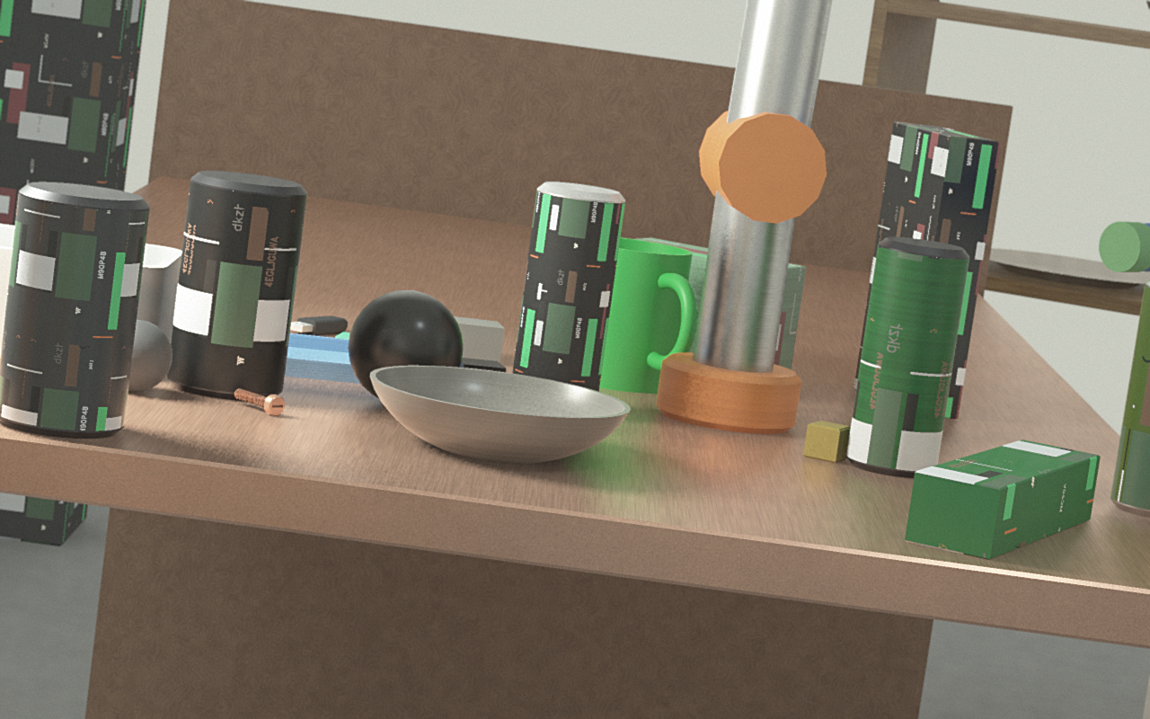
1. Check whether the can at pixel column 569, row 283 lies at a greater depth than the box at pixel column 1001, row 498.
Yes.
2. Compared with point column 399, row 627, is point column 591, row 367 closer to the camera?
Yes.
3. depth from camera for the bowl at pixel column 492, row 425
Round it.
165cm.
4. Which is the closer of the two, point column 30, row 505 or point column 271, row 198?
Point column 271, row 198.
